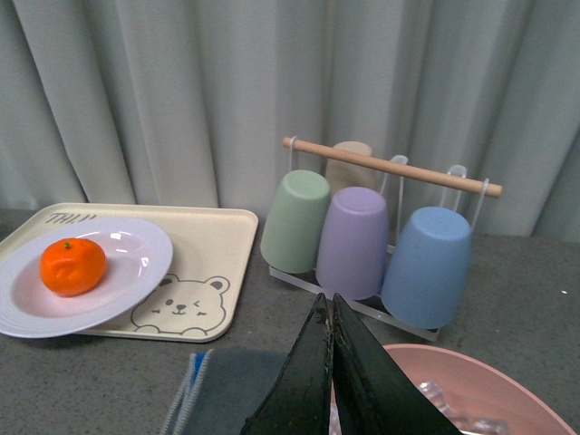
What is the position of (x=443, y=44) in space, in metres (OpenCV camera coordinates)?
(0.209, -0.242, 0.488)

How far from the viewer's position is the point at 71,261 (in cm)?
43.9

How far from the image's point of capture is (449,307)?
13.80 inches

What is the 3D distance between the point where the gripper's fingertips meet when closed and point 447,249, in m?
0.252

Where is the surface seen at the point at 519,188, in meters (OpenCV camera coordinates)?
(0.361, -0.053, 0.563)

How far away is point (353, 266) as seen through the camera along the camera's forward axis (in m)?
0.372

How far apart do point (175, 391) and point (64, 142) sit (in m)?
0.420

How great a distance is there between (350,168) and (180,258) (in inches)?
11.03

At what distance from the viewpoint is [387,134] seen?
20.55 inches

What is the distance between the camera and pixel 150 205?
63.9cm

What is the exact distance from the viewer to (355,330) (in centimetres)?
8.3

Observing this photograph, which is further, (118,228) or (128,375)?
(118,228)

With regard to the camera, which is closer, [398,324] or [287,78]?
[398,324]

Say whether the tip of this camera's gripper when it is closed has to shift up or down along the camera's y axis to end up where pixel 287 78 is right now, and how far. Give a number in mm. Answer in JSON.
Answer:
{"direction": "up", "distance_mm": 215}

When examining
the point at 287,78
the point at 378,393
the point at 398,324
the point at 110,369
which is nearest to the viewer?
the point at 378,393

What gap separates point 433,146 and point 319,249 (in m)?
0.285

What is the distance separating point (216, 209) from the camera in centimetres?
63.0

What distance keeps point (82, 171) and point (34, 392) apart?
1.156ft

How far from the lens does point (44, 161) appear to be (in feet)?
1.936

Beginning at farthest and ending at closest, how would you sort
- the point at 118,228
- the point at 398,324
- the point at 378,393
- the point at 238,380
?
the point at 118,228, the point at 398,324, the point at 238,380, the point at 378,393

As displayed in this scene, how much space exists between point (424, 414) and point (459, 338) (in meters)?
0.411

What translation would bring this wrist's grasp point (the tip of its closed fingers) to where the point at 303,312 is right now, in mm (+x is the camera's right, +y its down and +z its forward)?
(8, 91, 351)

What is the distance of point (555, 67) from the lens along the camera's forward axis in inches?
18.59

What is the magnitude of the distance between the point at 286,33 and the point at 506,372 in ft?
1.529

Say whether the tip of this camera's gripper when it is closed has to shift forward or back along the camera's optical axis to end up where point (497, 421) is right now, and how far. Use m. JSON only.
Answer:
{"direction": "forward", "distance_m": 0.168}

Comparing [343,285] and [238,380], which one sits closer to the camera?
[238,380]

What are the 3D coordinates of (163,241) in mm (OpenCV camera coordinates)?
(-181, 28, 513)
